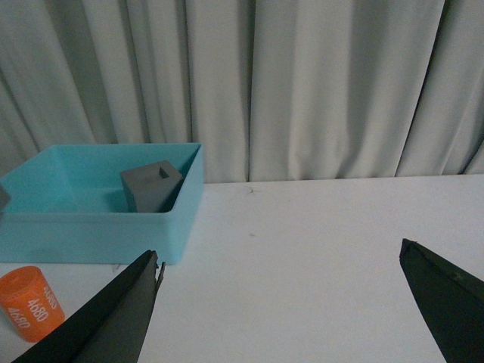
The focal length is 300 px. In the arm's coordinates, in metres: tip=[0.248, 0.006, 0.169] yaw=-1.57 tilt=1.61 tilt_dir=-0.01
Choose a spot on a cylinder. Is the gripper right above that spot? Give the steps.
Cylinder: at (29, 303)
Spot straight below the gripper: below the picture
Gap right in the picture ≈ -0.248 m
Gap up in the picture ≈ 0.152 m
Picture right, in the arm's axes = (cos(yaw), sin(yaw)) = (cos(-1.57), sin(-1.57)) = (0.001, -1.000)
Picture up, in the arm's axes = (-sin(yaw), cos(yaw)) = (1.000, 0.001)
Move = gap right × picture right + gap up × picture up = -0.248 × (0.001, -1.000) + 0.152 × (1.000, 0.001) = (0.152, 0.248) m
Goal = tip + move = (0.248, 0.006) + (0.152, 0.248) = (0.400, 0.254) m
Length of the move = √(0.152² + 0.248²) = 0.291 m
Lined up (within 0.02 m)? 0.291 ≥ 0.02, so no
